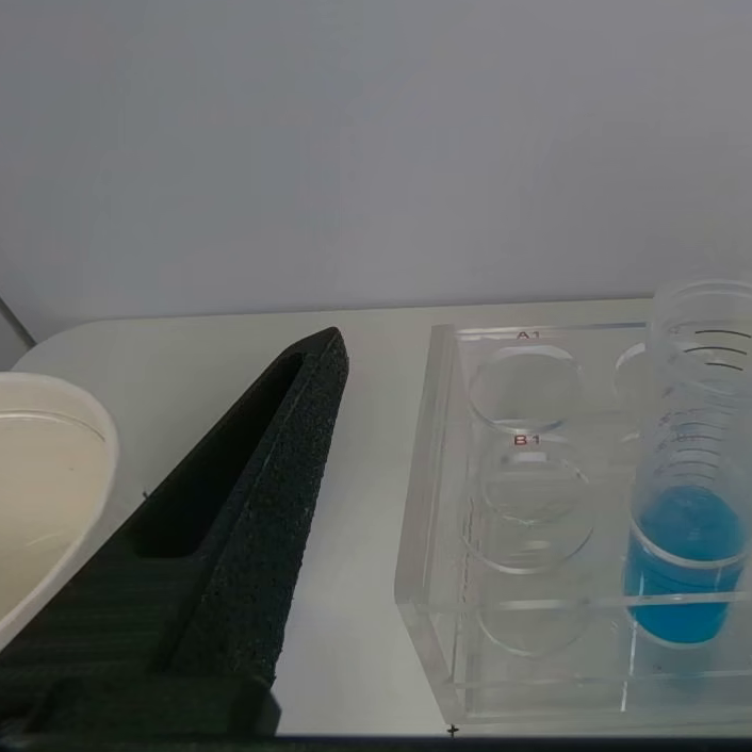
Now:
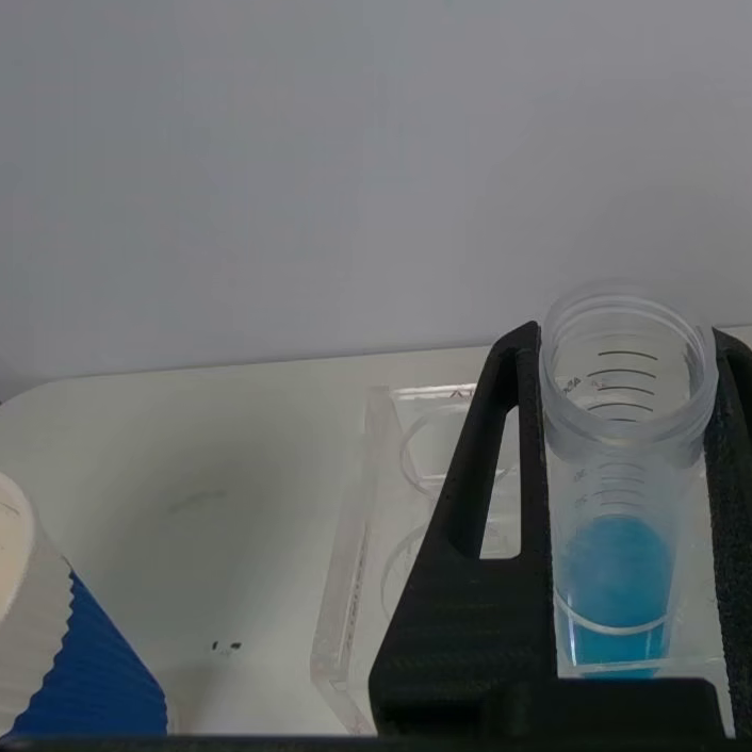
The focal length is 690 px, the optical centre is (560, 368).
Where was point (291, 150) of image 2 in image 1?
[356, 80]
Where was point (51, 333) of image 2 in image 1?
[94, 271]
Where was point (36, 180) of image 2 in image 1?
[90, 105]
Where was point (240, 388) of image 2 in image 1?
[286, 333]
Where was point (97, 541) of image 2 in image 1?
[148, 480]
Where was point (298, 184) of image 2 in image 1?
[361, 118]
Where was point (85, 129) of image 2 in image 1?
[145, 51]
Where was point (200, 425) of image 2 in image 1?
[247, 369]
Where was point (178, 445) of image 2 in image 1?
[225, 388]
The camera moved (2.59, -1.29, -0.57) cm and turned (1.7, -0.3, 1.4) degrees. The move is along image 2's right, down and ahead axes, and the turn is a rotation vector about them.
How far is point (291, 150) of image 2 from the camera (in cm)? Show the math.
In image 1: (356, 80)
Lens distortion: small
Without the rotation = (356, 80) rotated by (-1.7, 0.3, -1.4) degrees = (356, 109)
Disparity in x = 356 - 291 = 65 px
Pixels from centre = 356 - 560 = -204 px
Depth = (focal length * move right - pixels from centre * move ahead) / disparity = (690 * 2.59 - (-204) * (-0.57)) / 65 = (1787.1 - 116.28) / 65 = 1670.82 / 65 = 25.7 cm
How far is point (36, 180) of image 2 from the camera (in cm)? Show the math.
In image 1: (90, 105)
Lens distortion: small
Without the rotation = (90, 105) rotated by (-1.7, 0.3, -1.4) degrees = (94, 140)
Disparity in x = 94 - 36 = 58 px
Pixels from centre = 94 - 560 = -466 px
Depth = (focal length * move right - pixels from centre * move ahead) / disparity = (690 * 2.59 - (-466) * (-0.57)) / 58 = (1787.1 - 265.62) / 58 = 1521.48 / 58 = 26.2 cm
